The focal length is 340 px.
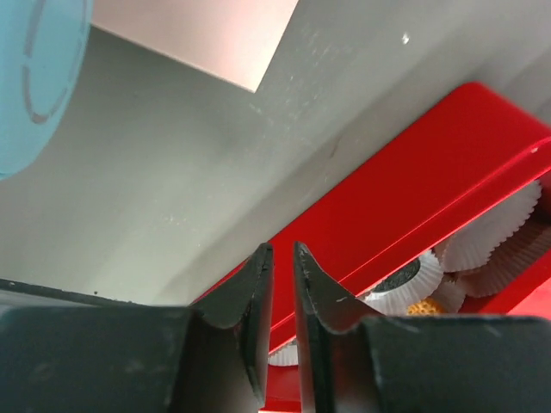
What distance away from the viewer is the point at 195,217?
191 millimetres

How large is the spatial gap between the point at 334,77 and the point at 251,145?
0.051m

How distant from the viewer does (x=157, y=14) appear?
0.106 m

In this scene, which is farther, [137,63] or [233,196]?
[233,196]

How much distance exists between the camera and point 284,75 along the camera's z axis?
5.80 inches

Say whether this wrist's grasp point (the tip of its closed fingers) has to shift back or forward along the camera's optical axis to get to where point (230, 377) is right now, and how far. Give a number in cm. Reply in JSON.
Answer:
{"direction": "back", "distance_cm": 9.1}

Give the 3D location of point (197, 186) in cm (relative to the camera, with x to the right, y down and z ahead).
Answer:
(-4.3, -1.1, 17.7)

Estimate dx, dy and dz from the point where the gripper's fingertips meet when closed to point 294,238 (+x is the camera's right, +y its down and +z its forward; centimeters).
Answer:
(0.8, 0.0, 5.5)

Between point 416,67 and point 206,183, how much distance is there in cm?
11.9

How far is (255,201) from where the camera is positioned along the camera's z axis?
19.3cm

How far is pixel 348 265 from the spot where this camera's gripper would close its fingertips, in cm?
4.2

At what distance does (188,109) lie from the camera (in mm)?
148

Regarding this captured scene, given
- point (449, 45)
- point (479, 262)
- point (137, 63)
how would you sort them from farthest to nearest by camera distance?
point (479, 262)
point (449, 45)
point (137, 63)

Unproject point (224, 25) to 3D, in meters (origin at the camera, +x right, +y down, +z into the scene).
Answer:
(-0.019, -0.062, 0.113)

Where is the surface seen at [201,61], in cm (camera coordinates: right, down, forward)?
(-2.8, -5.2, 11.9)

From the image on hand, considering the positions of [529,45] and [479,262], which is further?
[479,262]

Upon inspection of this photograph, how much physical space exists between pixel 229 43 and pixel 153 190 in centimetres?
8.7

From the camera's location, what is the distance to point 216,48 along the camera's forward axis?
0.384 ft

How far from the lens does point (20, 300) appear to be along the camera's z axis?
7.99 inches

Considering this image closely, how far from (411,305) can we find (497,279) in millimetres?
68

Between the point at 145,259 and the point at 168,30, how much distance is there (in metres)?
0.138

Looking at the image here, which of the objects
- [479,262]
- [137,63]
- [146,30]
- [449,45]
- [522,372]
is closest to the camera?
[522,372]

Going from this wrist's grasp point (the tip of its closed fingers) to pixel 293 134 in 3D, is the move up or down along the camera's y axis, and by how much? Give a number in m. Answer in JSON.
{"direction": "up", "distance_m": 0.056}

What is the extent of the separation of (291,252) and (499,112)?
4.97 inches

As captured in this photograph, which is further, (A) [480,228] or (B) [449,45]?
(A) [480,228]

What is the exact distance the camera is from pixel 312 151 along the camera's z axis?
0.179m

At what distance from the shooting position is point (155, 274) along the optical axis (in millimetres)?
216
